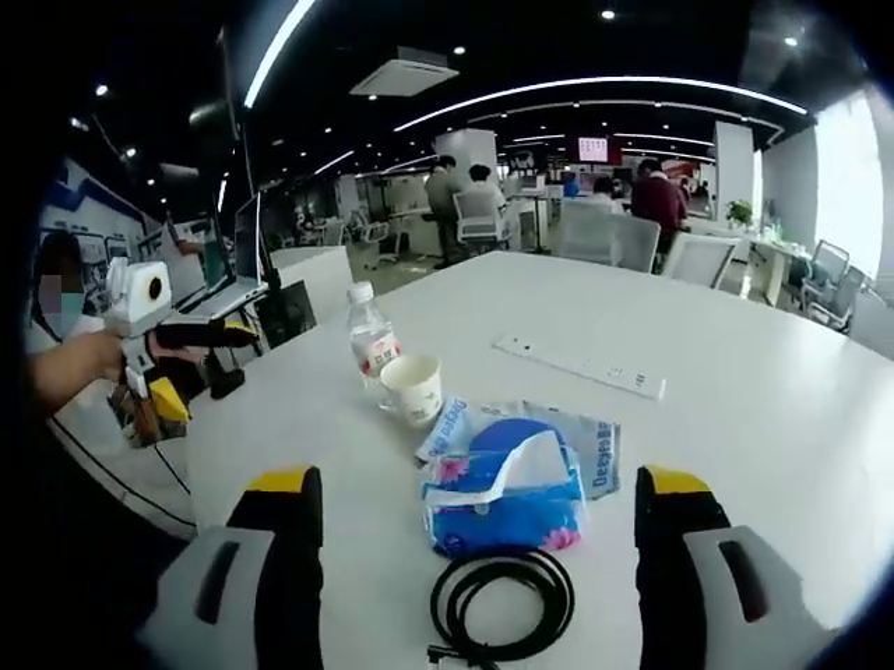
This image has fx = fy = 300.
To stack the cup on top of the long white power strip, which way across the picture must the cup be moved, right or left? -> right
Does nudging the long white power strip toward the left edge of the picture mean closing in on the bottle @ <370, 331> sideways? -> yes
